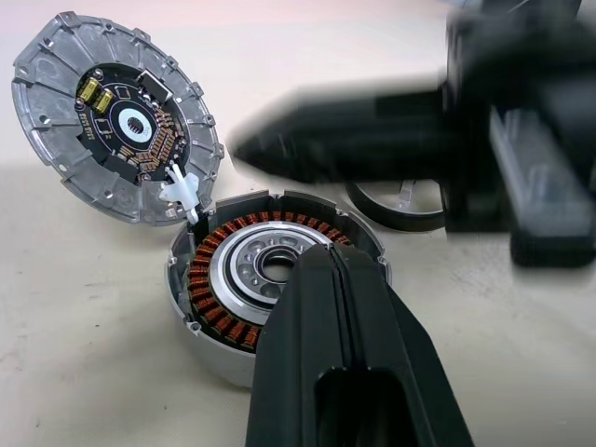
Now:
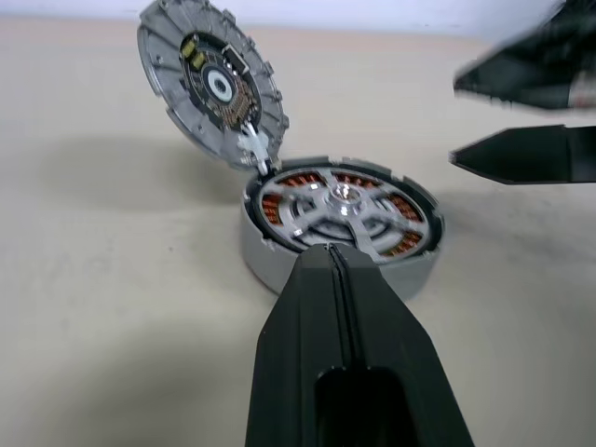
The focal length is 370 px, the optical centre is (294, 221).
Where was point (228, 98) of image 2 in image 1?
[147, 137]
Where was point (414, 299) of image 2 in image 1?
hidden
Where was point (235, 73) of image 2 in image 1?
[154, 103]
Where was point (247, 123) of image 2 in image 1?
[172, 163]
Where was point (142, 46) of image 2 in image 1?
[20, 104]
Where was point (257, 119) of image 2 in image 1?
[185, 157]
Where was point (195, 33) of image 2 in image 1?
[96, 68]
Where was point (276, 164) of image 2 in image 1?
[209, 208]
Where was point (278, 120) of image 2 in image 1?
[212, 151]
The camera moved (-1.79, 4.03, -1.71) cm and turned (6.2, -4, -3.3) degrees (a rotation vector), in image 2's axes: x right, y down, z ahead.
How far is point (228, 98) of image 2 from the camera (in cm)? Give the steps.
Same point in image 1: (147, 137)
Lens distortion: small
With the camera's turn undone = (147, 137) rotated by (-6.2, 4, 3.3) degrees = (182, 173)
Shift in y = 173 - 98 = 75 px
Pixels from centre = 173 - 221 = -48 px
Depth = (focal length · move down - pixels from centre · move ahead) / shift = (370 · 4.03 - (-48) · (-1.71)) / 75 = (1491.1 - 82.08) / 75 = 1409.02 / 75 = 18.8 cm
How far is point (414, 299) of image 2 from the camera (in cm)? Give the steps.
Same point in image 1: hidden, so can't triangulate
Depth by eye ≈ 16.6 cm
